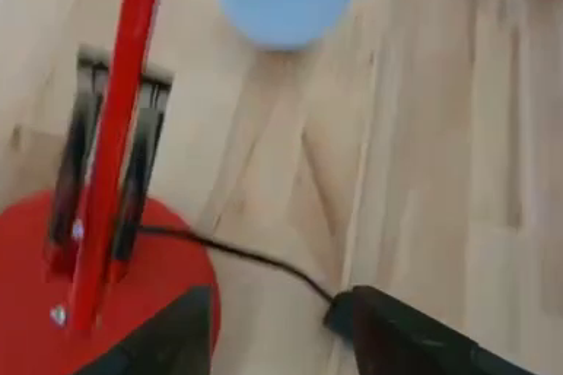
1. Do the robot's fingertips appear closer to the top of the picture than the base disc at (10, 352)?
Yes.
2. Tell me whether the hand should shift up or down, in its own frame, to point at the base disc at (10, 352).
Move down.
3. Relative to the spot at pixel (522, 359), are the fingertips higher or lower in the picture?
In the picture, the fingertips appear higher than the spot at pixel (522, 359).
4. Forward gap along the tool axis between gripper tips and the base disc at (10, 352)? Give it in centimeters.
About 10.7 cm.
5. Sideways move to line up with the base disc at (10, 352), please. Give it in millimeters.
For the base disc at (10, 352): 128 mm left.
